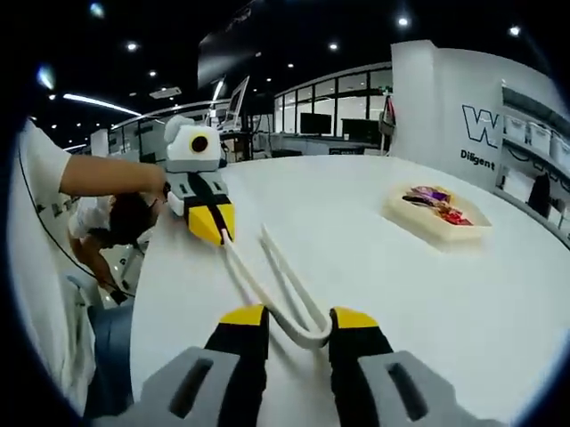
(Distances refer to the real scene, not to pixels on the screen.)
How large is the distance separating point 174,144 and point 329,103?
457.8 cm

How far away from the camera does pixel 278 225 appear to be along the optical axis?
9.25 inches

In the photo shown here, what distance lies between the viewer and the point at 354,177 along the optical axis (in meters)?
0.468

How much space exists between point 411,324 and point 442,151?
2710 millimetres

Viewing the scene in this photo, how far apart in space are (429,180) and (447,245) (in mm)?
481

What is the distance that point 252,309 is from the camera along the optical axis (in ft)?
0.308

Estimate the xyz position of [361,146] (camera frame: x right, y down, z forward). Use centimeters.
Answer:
(84.3, -100.0, 217.4)

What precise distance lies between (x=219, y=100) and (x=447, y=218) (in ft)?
19.501

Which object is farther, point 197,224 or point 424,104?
point 424,104

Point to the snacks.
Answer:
(436, 199)

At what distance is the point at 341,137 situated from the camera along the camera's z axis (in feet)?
8.125

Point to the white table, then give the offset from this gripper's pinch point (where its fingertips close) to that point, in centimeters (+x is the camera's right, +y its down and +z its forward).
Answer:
(427, 302), offset (10.1, 1.1, -0.8)

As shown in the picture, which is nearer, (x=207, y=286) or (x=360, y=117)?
(x=207, y=286)

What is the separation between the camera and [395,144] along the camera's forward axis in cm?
217.7

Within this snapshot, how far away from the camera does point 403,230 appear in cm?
22.5

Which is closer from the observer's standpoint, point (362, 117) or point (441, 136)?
point (441, 136)

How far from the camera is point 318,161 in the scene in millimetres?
664

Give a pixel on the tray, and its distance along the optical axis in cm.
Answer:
(438, 222), 18.5 cm

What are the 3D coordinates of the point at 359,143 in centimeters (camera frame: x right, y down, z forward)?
(82.3, -103.9, 217.8)

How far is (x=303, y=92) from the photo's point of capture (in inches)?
169.73
